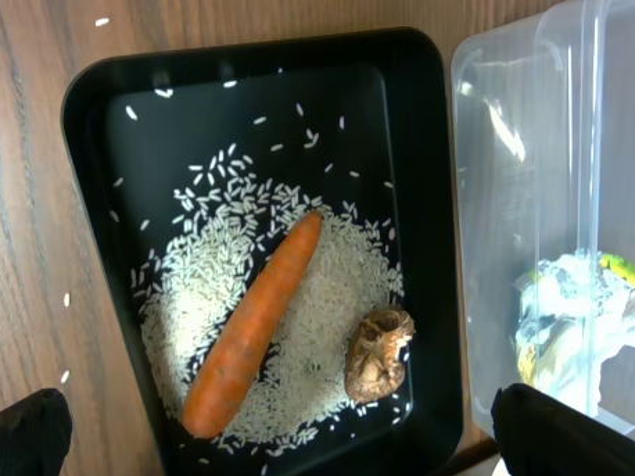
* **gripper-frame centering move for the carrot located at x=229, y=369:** left by 2.7 centimeters, down by 8.4 centimeters
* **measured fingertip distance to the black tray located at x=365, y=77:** 21.6 centimeters
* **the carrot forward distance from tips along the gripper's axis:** 11.0 centimeters
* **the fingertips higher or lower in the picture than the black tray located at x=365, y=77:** lower
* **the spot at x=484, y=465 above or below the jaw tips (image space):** below
